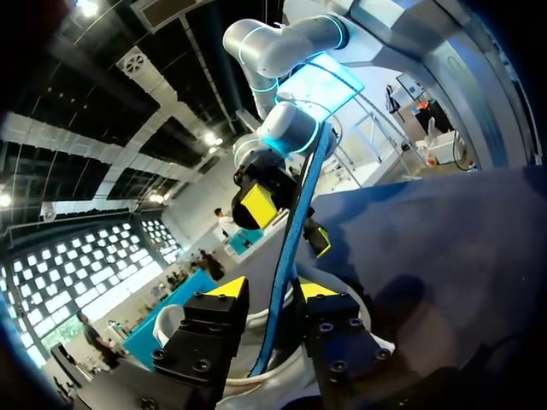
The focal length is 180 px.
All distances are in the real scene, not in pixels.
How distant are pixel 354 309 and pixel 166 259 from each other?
8142 millimetres

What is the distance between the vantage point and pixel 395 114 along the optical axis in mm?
2031

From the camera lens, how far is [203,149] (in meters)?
6.651

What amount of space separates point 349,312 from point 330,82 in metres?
2.168

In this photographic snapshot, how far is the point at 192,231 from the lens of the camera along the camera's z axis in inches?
269.62

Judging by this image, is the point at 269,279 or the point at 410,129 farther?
the point at 410,129

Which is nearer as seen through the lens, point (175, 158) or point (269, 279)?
point (269, 279)

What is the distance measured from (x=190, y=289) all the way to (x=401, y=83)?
261.0 cm

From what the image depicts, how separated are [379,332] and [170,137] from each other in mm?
6473

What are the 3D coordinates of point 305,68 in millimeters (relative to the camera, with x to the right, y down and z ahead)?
(382, -1604, 1578)

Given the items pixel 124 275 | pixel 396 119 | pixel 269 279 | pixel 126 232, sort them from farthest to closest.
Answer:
pixel 126 232 → pixel 124 275 → pixel 396 119 → pixel 269 279

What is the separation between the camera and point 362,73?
79.78 inches

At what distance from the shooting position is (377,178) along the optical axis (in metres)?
2.472

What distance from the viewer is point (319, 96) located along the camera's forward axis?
1652 millimetres

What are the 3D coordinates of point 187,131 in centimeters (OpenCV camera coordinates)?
(-293.5, -272.2, 538.1)

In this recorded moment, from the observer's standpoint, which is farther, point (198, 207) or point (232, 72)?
point (198, 207)

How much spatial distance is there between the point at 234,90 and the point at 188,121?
181.5 centimetres

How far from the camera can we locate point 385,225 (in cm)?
27.6

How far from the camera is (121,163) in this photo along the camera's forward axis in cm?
391.8

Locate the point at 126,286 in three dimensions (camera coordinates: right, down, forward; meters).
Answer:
(-5.401, 2.859, 4.594)

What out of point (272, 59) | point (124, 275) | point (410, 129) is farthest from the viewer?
point (124, 275)

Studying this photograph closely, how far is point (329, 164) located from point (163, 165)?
5554mm

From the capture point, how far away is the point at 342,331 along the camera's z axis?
0.059 meters
